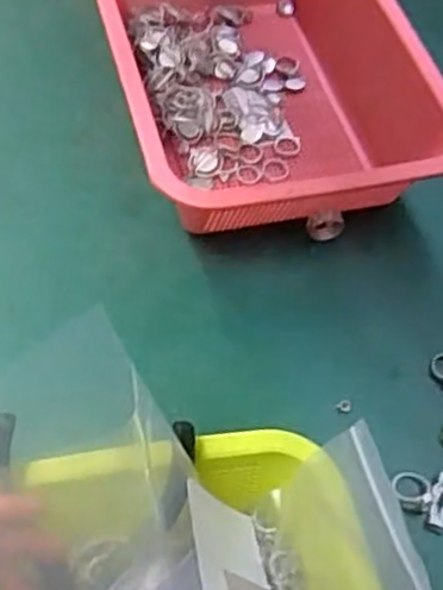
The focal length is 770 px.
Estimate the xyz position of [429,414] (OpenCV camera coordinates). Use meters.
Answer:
(0.129, 0.074, 0.504)

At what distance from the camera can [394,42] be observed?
61.1cm

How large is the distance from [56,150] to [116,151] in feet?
0.151

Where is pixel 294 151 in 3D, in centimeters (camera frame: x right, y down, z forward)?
(5.6, -11.2, 60.1)

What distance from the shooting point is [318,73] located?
65.3 centimetres

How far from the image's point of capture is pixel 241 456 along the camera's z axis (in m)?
0.403

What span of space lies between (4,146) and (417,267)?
322 millimetres

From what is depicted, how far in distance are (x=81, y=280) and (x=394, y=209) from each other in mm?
238

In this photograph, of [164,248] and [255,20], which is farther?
[255,20]

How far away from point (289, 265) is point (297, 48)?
215 millimetres

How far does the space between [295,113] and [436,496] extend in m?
0.311

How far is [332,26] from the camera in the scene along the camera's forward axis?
653 millimetres

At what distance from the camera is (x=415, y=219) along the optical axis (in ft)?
1.909

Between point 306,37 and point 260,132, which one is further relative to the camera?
point 306,37

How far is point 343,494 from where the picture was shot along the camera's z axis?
380 millimetres

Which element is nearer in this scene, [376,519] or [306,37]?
[376,519]

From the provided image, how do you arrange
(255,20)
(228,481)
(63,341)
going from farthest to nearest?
1. (255,20)
2. (63,341)
3. (228,481)

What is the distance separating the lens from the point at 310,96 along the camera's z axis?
63.6cm

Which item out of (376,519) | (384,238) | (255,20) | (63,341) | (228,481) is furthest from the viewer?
(255,20)

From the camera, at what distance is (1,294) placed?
51.3 centimetres

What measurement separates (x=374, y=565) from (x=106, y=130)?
1.236 ft

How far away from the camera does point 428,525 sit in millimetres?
467

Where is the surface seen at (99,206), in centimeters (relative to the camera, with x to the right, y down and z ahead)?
(-9.0, -6.6, 55.8)
